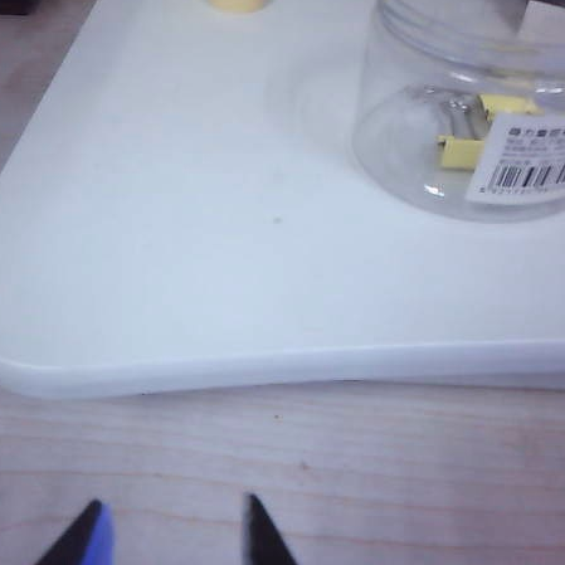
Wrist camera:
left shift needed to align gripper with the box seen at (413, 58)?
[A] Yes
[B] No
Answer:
B
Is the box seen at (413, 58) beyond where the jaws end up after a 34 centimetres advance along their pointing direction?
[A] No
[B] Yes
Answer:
A
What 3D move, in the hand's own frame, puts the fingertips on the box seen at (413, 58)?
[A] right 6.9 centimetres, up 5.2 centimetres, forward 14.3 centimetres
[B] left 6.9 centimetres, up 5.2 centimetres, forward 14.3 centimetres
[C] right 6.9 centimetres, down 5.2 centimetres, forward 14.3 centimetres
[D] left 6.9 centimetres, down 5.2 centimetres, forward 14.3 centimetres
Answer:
A
